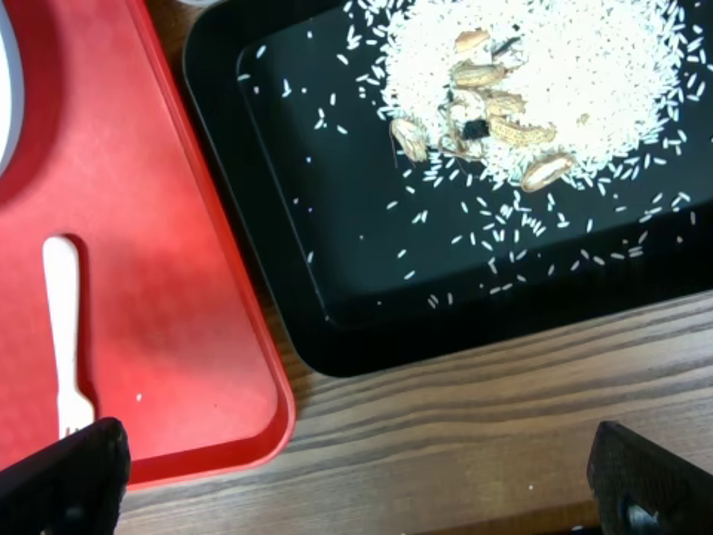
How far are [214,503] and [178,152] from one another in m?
0.243

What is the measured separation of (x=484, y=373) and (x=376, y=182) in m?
0.129

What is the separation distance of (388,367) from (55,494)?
7.55 inches

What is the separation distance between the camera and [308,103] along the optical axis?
247 millimetres

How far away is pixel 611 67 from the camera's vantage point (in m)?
0.222

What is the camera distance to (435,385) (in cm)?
28.9

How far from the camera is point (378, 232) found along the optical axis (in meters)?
0.263

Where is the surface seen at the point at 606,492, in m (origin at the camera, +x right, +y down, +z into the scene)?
(0.047, 0.042, 0.089)

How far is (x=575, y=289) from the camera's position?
255 mm

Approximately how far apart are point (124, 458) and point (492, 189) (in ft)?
0.678

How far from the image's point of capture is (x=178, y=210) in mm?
274

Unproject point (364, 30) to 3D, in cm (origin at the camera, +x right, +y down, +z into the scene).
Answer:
(0.4, -11.5, 23.3)

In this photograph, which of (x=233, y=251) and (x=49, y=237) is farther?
(x=49, y=237)

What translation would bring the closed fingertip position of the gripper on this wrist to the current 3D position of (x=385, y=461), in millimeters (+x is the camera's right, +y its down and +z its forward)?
(19, 90, 216)

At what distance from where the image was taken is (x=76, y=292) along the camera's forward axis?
29.4 centimetres

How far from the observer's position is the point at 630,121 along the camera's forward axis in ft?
0.751

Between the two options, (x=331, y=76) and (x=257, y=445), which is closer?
(x=331, y=76)

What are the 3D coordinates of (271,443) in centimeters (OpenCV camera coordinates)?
(-5.3, 11.0, 30.2)

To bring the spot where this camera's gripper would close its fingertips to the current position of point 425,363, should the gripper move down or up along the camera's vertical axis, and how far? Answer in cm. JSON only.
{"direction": "down", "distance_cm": 2.2}

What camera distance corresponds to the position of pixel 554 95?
0.750 feet

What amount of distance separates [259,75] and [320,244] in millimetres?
93

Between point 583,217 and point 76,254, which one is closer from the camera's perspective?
point 583,217

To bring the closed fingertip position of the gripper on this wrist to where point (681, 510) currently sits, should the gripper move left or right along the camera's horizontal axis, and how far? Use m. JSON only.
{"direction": "right", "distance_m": 0.047}

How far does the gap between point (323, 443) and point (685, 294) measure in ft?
0.729

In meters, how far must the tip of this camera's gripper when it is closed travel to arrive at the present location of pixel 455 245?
0.179
